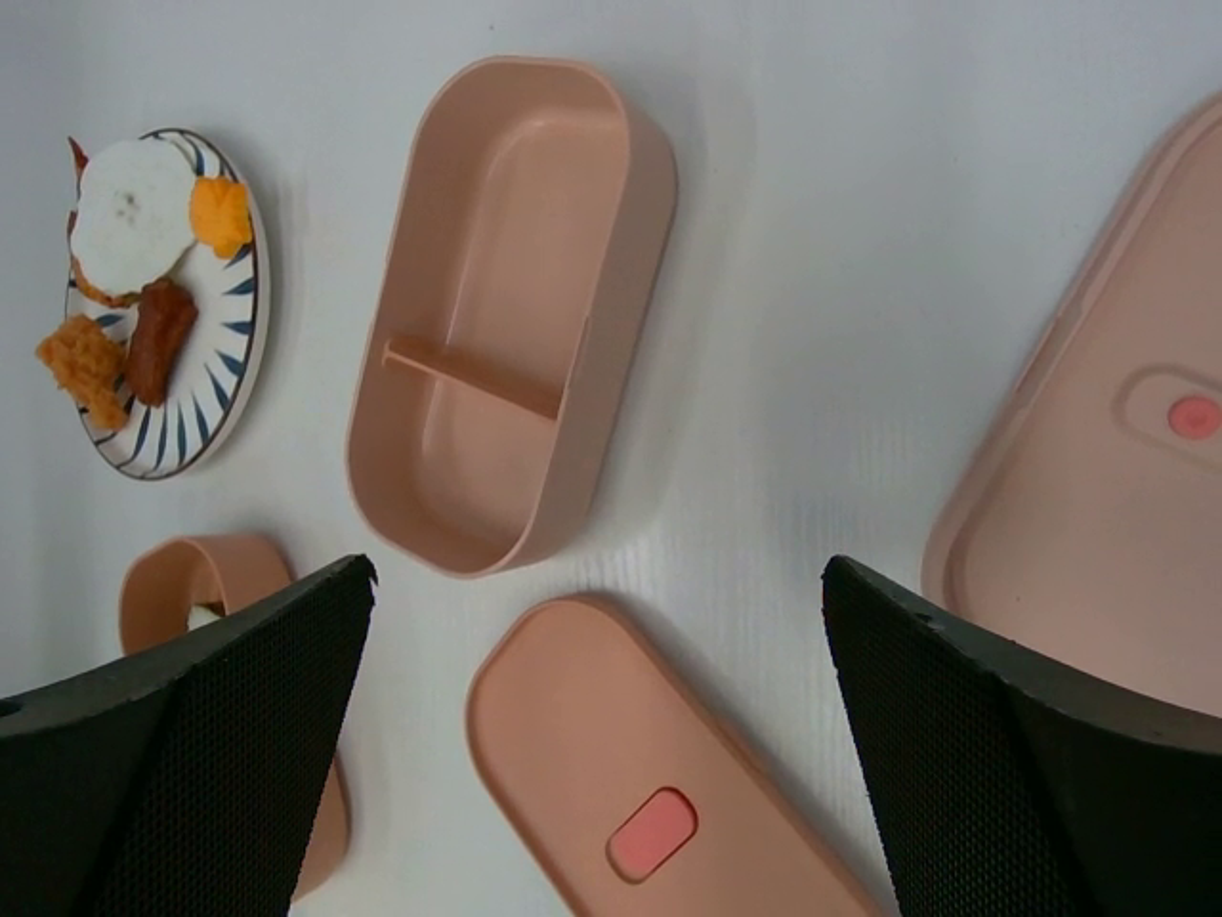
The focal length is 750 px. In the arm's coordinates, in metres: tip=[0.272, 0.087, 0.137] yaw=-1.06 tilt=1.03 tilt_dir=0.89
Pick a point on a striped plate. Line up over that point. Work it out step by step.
Striped plate: pixel (182, 430)
Where the gripper would land: (787, 539)
Error right in the picture ≈ -0.353 m
Error up in the picture ≈ 0.051 m
Picture right, in the arm's axes = (cos(yaw), sin(yaw)) = (cos(-1.06), sin(-1.06)) = (0.489, -0.872)
Picture up, in the arm's axes = (-sin(yaw), cos(yaw)) = (0.872, 0.489)
Move = error right × picture right + error up × picture up = -0.353 × (0.489, -0.872) + 0.051 × (0.872, 0.489) = (-0.128, 0.333) m
New position = tip + move = (0.272, 0.087) + (-0.128, 0.333) = (0.144, 0.420) m
Length of the move = √((-0.128)² + 0.333²) = 0.357 m
Lined up to begin with (within 0.02 m)? 0.357 ≥ 0.02, so no
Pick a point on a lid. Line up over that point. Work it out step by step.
Lid: pixel (631, 765)
Where the gripper would land: (787, 539)
Error right in the picture ≈ -0.059 m
Error up in the picture ≈ -0.086 m
Picture right, in the arm's axes = (cos(yaw), sin(yaw)) = (cos(-1.06), sin(-1.06)) = (0.489, -0.872)
Picture up, in the arm's axes = (-sin(yaw), cos(yaw)) = (0.872, 0.489)
Move = error right × picture right + error up × picture up = -0.059 × (0.489, -0.872) + (-0.086) × (0.872, 0.489) = (-0.104, 0.009) m
New position = tip + move = (0.272, 0.087) + (-0.104, 0.009) = (0.168, 0.096) m
Length of the move = √((-0.104)² + 0.009²) = 0.104 m
Lined up to begin with (within 0.02 m)? 0.104 ≥ 0.02, so no
